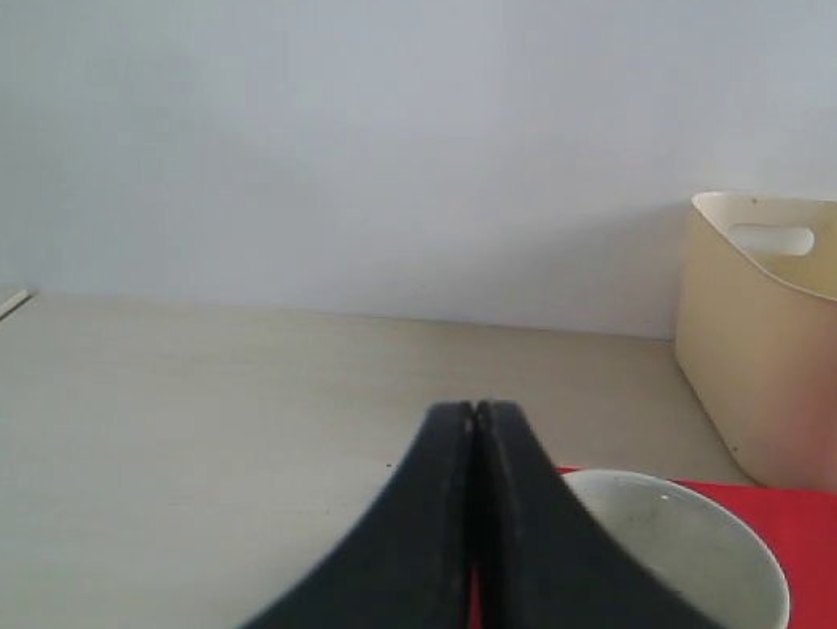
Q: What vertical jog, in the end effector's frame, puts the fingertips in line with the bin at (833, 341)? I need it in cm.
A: 14.2 centimeters down
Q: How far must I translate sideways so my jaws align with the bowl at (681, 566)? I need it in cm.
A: 9.8 centimeters right
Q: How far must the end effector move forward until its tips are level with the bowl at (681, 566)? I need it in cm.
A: Around 19.7 centimeters
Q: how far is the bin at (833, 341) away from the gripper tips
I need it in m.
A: Around 0.405 meters
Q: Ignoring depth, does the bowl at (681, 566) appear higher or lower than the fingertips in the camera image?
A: Lower
